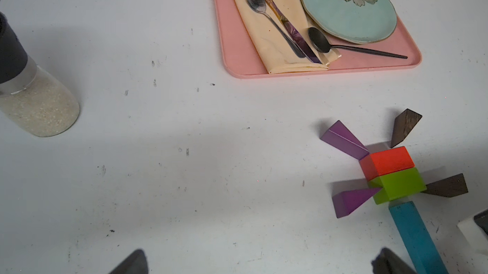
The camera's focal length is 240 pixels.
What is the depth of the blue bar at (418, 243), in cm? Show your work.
Real size ≈ 3.3 cm
Opposite edges: (407, 249), (431, 238)
Apparent size = √((431 - 407)² + (249 - 238)²) = 26 px
Distance from the camera = focal length × real size / apparent size = 240 × 3.3 / 26 = 30.5 cm
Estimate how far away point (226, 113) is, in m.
0.35
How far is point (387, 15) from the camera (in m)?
0.48
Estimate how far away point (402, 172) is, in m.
0.32
